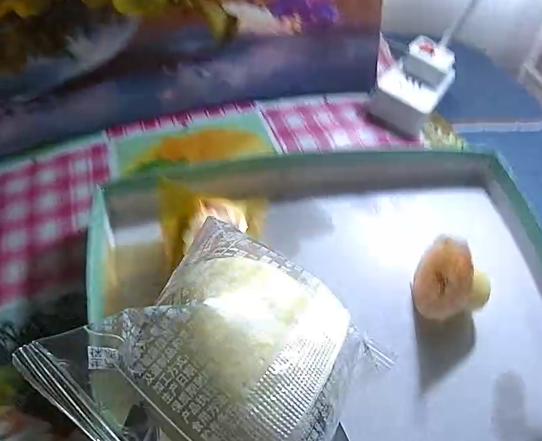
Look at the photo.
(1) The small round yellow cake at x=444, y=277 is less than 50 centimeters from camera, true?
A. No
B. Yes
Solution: B
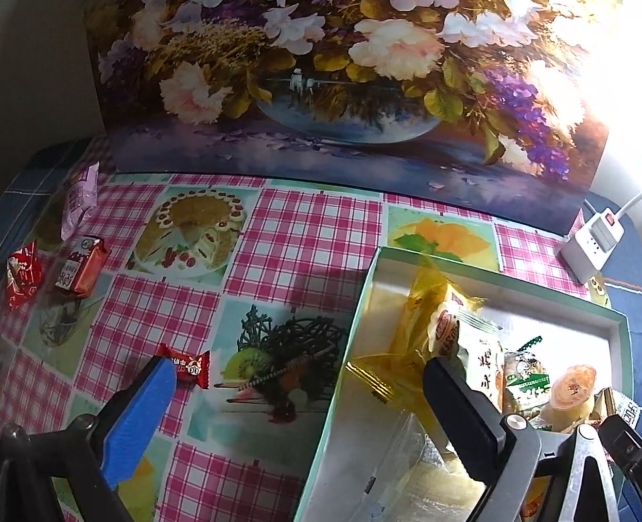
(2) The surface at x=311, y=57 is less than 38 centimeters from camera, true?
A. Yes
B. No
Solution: A
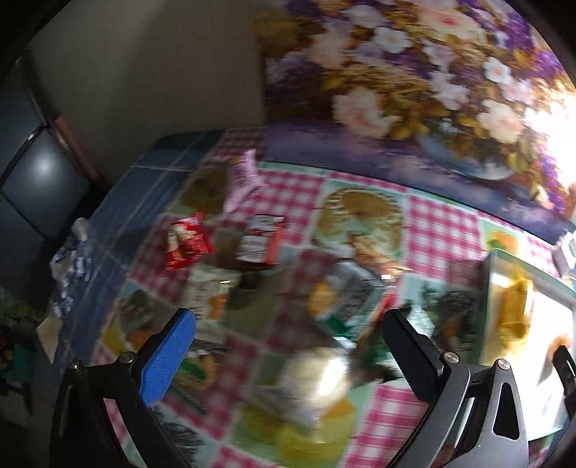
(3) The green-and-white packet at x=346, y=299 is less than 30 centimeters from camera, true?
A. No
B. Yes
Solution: B
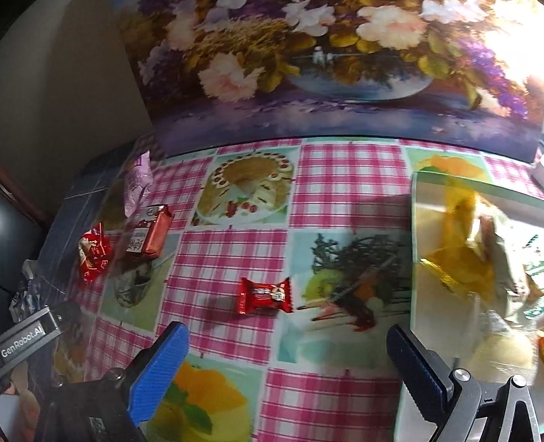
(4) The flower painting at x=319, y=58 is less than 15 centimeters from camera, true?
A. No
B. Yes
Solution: A
